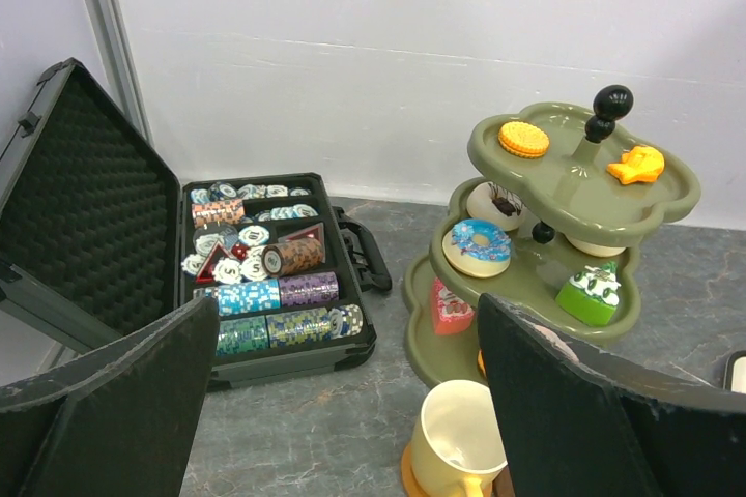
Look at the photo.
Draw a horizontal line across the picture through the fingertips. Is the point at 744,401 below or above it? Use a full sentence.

In the picture, the point at 744,401 is below the fingertips.

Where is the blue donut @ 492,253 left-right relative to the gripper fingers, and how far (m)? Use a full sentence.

Seen from the wrist camera, the blue donut @ 492,253 is offset from the fingertips by 0.14 m right.

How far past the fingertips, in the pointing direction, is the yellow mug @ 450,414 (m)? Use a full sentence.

Along the gripper's pointing direction, the yellow mug @ 450,414 lies ahead of the fingertips by 0.06 m.

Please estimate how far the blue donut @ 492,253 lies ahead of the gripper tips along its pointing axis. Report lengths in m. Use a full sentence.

The blue donut @ 492,253 lies ahead of the gripper tips, along the gripper axis, by 0.20 m.

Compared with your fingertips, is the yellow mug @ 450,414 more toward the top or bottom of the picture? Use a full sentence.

The yellow mug @ 450,414 is nearer the bottom of the picture than the fingertips.

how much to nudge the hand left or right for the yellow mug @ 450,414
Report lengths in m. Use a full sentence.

The side offset from the fingertips to the yellow mug @ 450,414 works out to 0.09 m right.

